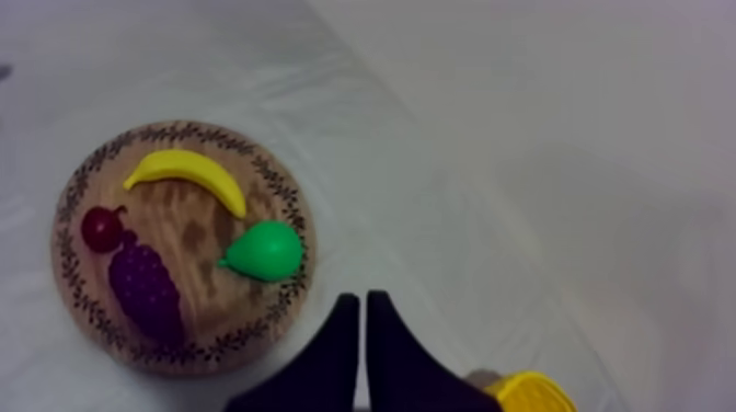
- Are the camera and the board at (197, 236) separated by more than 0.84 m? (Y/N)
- N.
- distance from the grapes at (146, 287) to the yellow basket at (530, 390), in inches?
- I get 16.0 in.
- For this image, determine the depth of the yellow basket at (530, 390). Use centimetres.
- 42.0 cm or so.
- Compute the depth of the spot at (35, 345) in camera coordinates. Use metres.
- The depth is 0.313 m.
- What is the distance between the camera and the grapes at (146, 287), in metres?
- Maybe 0.336 m.
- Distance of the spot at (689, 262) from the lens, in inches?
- Approximately 17.4 in.
